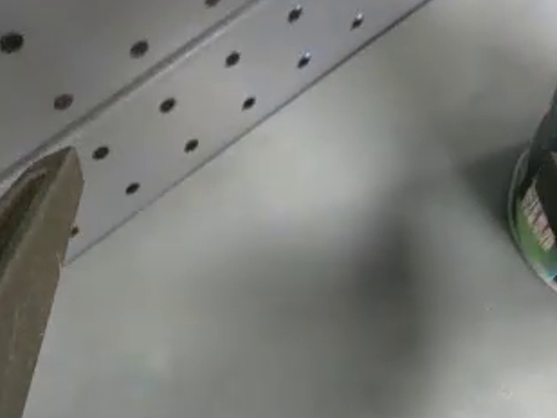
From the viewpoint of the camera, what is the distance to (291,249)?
0.203 meters

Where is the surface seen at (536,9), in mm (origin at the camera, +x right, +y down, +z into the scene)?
(96, -74, 223)

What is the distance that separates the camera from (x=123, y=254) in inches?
8.43

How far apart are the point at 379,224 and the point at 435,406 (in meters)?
0.060

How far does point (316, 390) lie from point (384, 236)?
0.178 ft

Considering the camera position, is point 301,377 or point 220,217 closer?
point 301,377

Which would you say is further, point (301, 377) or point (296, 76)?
point (296, 76)

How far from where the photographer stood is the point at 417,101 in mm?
219

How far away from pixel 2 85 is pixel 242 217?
94mm

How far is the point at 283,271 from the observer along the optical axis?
20.0 cm

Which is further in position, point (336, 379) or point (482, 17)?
point (482, 17)

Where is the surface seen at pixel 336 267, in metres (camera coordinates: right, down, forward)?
(0.019, 0.019, 0.198)

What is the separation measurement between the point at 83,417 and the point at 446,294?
121 millimetres

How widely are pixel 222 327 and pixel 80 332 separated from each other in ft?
0.166

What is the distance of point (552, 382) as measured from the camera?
0.568ft

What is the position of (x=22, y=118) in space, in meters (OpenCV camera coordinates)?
(-0.067, -0.024, 0.154)

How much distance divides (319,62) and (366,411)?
0.122 m

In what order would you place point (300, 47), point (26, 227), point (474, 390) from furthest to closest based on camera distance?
point (300, 47) → point (474, 390) → point (26, 227)

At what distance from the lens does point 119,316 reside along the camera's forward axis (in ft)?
0.670

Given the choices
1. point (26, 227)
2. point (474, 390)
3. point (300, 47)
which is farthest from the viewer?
point (300, 47)

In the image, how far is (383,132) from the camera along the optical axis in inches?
8.54

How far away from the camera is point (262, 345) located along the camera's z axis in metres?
0.191

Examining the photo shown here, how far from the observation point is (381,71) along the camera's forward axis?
22.7 centimetres
